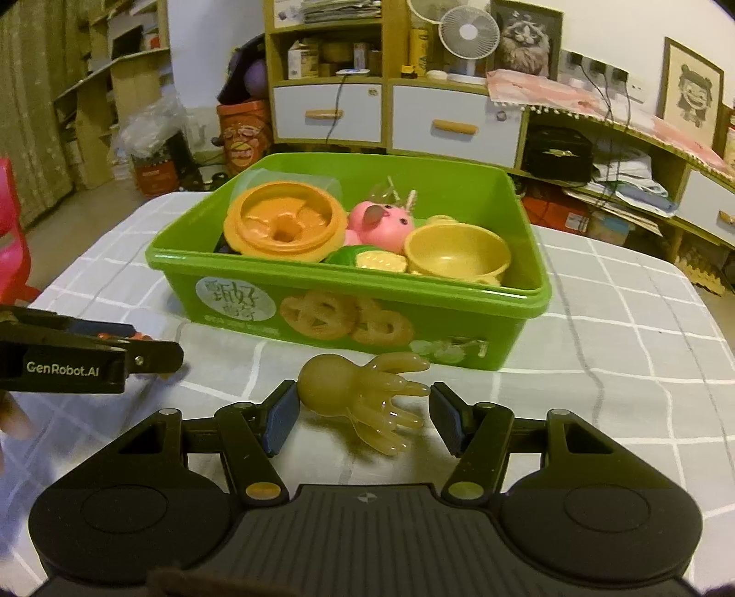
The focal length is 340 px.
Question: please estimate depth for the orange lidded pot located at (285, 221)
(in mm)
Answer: 232 millimeters.

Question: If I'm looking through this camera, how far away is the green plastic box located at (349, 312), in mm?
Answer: 185 millimeters.

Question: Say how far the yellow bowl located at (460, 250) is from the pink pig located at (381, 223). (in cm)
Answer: 6.9 centimeters.

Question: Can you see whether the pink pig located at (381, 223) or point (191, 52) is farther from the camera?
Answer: Point (191, 52).

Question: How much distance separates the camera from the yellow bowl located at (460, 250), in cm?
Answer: 26.6 centimeters.

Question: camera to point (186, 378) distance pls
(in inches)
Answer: 7.7 inches.

